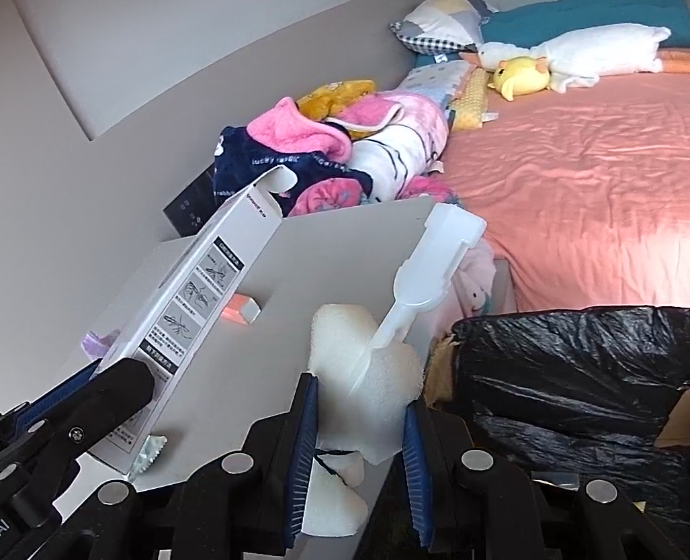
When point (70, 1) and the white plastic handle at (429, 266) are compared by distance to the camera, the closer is the white plastic handle at (429, 266).
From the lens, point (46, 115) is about forty-seven centimetres away.
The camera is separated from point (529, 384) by thirty-eight centimetres.
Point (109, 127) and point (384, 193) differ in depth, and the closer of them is point (109, 127).
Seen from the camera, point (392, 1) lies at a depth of one hundred fifty-nine centimetres.
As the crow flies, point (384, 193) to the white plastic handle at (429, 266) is sixty-five centimetres.
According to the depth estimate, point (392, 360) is eleven centimetres from the camera.
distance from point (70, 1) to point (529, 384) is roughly eighty-eight centimetres
